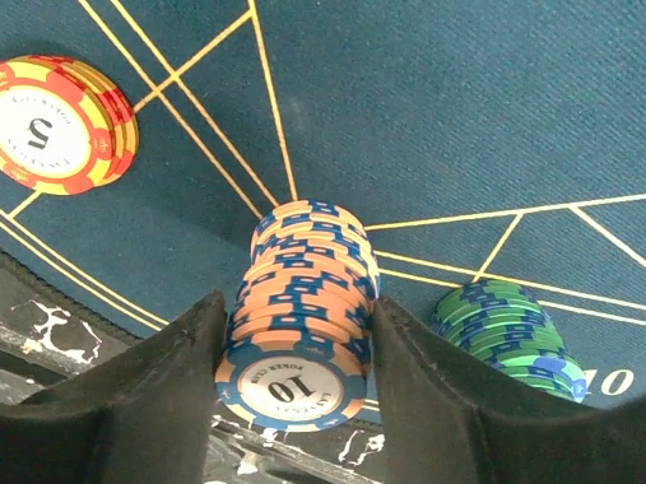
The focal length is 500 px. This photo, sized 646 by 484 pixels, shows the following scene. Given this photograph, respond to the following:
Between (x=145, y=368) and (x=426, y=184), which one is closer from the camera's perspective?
(x=145, y=368)

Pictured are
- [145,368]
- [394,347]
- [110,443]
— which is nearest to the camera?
[110,443]

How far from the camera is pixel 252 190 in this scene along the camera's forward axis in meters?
0.157

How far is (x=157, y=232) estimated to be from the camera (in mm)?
168

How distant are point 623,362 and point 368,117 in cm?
14.9

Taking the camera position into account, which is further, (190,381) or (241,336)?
(241,336)

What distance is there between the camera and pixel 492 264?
0.173 m

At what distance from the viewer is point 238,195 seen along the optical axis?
0.158 meters

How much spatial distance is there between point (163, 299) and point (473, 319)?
0.368 feet

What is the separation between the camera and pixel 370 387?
20.9cm

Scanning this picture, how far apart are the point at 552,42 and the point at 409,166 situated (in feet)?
0.159

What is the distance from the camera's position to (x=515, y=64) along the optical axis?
13.2cm

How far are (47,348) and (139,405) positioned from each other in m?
0.174

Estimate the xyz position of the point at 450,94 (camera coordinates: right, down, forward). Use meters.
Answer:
(0.035, -0.040, 0.137)

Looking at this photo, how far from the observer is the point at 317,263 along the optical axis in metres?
0.137

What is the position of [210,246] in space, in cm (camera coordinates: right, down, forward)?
(-3.9, 0.2, 17.1)

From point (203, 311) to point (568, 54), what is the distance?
0.377ft

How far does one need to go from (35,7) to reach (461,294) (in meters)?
0.155

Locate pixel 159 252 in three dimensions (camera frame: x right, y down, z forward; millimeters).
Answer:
(-57, 4, 173)

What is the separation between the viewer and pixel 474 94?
0.137 meters

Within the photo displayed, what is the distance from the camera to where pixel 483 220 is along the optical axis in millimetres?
163

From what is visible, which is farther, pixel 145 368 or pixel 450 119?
pixel 450 119

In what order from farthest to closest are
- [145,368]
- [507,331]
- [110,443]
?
1. [507,331]
2. [145,368]
3. [110,443]
